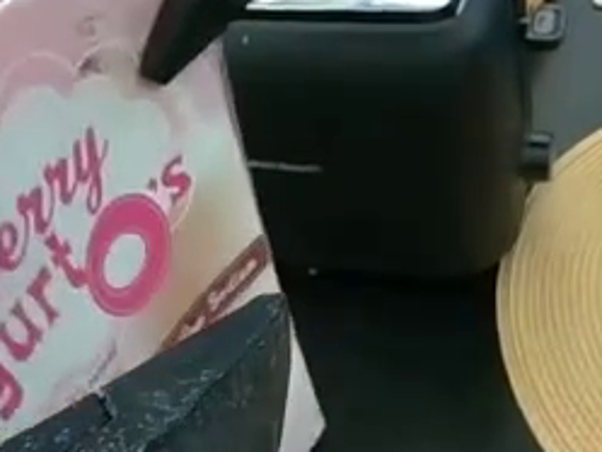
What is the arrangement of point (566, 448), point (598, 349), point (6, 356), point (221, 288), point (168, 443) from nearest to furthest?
point (168, 443) → point (6, 356) → point (221, 288) → point (566, 448) → point (598, 349)

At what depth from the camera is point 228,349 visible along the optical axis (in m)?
0.088

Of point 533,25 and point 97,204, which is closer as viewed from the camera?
point 97,204

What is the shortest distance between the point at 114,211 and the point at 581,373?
0.901 feet

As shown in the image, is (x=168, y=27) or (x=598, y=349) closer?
(x=168, y=27)

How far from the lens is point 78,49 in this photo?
0.221m

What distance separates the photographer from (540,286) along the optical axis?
447mm

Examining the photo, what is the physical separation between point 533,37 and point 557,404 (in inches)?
7.51

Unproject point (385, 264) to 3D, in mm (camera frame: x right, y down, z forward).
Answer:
(50, 22, 453)

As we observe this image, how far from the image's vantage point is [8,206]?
8.10 inches

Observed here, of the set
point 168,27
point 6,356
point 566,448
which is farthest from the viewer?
point 566,448

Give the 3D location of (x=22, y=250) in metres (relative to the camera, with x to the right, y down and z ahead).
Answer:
(-0.069, 0.006, 0.212)

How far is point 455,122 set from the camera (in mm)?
365

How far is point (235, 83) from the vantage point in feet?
1.254

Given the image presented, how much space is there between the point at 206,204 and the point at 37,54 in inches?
3.37

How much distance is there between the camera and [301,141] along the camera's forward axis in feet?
1.308

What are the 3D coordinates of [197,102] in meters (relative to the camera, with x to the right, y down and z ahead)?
(-0.033, -0.041, 0.265)

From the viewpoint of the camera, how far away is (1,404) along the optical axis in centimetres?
21.7

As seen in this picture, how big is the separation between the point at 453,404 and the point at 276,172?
15.4 centimetres

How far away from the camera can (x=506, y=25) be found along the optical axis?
1.197ft

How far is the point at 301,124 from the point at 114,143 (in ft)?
0.540

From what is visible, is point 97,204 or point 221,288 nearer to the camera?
point 97,204

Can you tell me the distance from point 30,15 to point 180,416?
0.524ft
